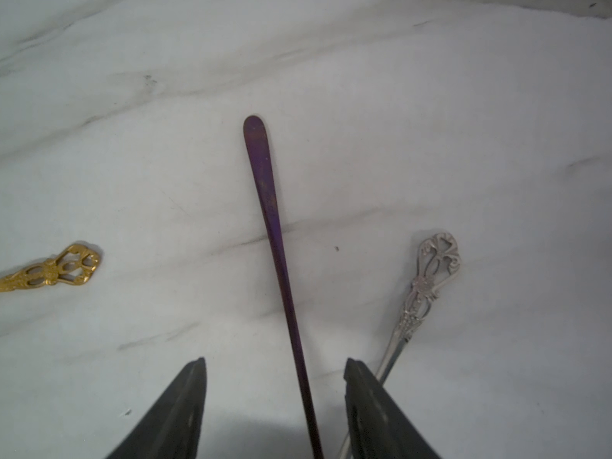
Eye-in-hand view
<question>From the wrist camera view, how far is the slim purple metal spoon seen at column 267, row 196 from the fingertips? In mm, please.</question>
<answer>73 millimetres.</answer>
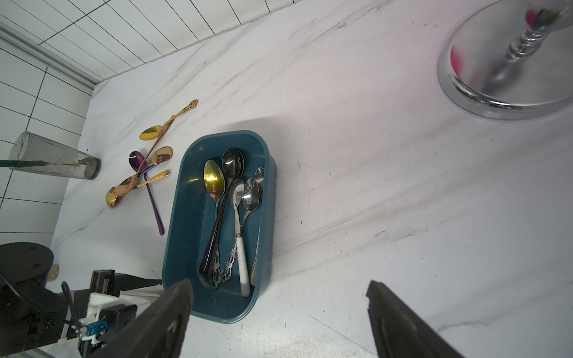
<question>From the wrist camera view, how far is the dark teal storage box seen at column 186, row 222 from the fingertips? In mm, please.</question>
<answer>289 millimetres.</answer>
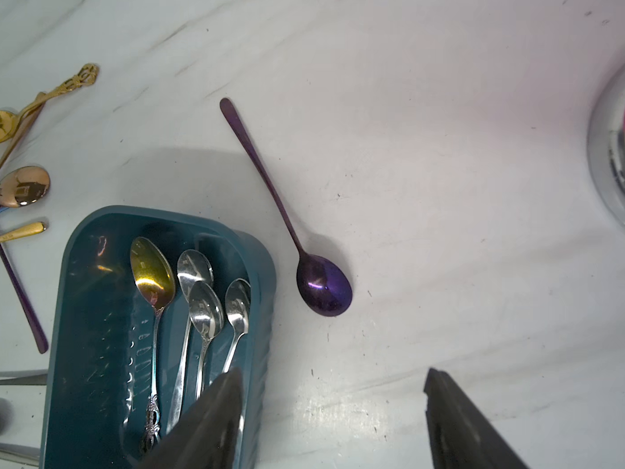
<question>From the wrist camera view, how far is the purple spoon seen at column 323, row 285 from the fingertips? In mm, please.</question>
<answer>145 millimetres.</answer>
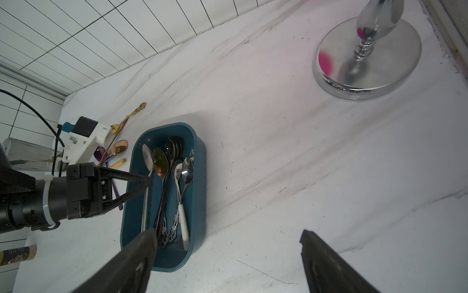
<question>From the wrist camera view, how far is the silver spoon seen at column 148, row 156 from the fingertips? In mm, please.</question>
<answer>329 millimetres.</answer>
